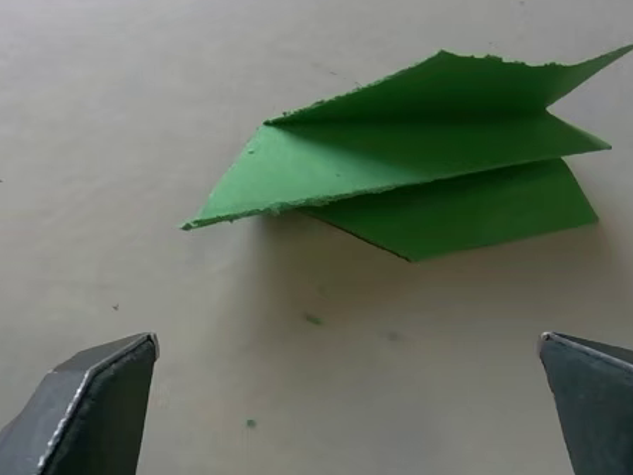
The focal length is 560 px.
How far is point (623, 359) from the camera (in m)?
0.080
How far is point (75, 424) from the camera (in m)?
0.066
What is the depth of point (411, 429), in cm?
14.1
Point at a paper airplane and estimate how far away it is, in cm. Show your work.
Position in the image: (342, 154)
Edges: (408, 68), (414, 258)
Size in the image = √((414 - 408)² + (258 - 68)²) = 190 px
True size ≈ 5.4 cm
Distance from the camera = focal length · true size / size in the image = 560 · 5.4 / 190 = 15.9 cm
